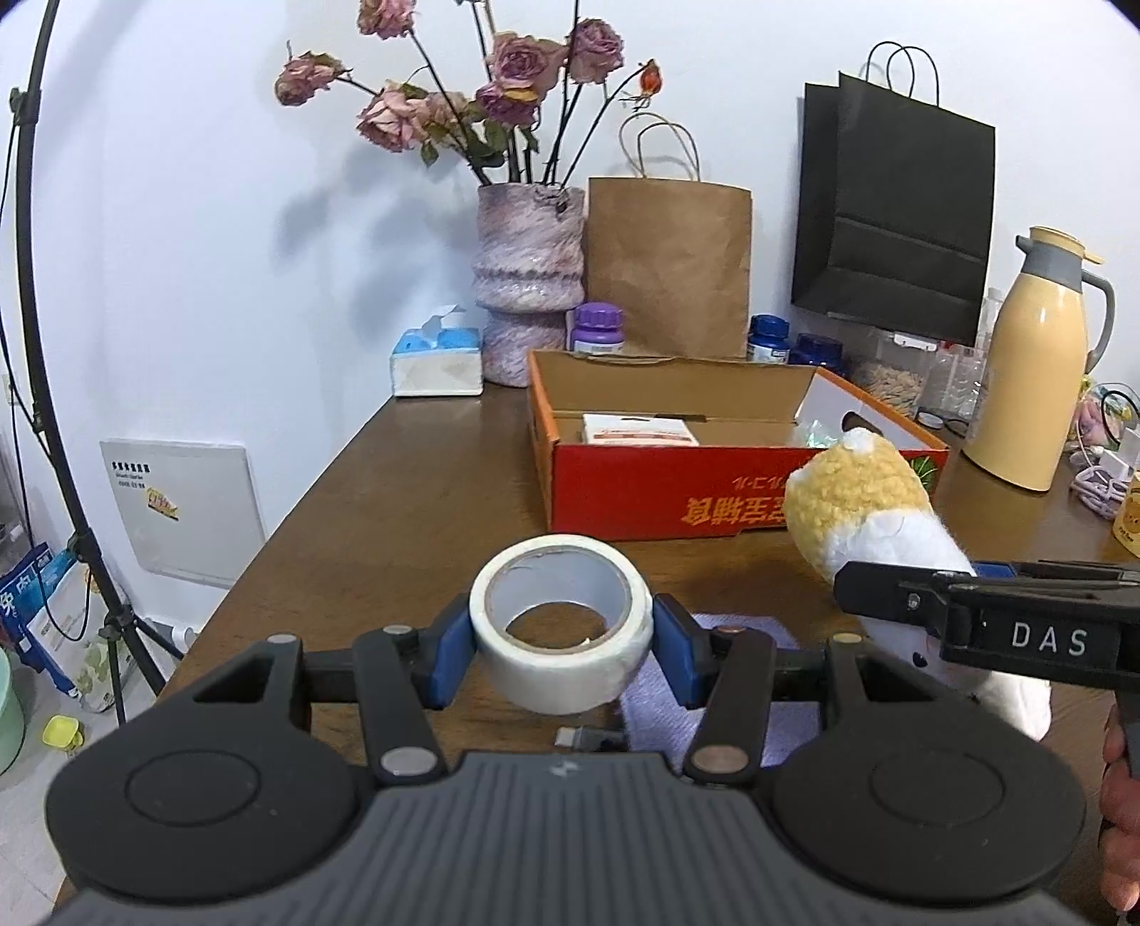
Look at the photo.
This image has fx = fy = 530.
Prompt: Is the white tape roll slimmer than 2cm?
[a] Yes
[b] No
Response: b

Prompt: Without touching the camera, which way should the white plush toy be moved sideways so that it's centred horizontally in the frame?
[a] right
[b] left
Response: b

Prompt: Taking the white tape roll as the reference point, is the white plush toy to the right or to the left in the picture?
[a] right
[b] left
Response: a

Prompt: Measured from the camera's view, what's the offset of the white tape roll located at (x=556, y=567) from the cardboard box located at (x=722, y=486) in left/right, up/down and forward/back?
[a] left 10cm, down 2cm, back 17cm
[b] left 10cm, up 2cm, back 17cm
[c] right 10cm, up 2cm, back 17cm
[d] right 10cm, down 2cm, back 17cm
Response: a

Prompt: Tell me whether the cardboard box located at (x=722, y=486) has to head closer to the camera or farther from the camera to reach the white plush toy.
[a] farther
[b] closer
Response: b

